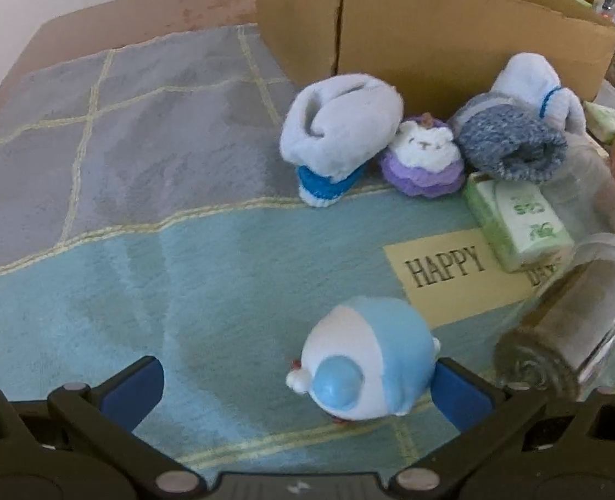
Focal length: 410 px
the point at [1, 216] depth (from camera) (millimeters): 212
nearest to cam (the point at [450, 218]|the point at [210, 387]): point at [210, 387]
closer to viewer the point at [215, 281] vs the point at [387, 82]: point at [215, 281]
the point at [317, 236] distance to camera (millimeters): 211
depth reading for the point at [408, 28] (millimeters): 213
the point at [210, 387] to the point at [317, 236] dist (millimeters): 95
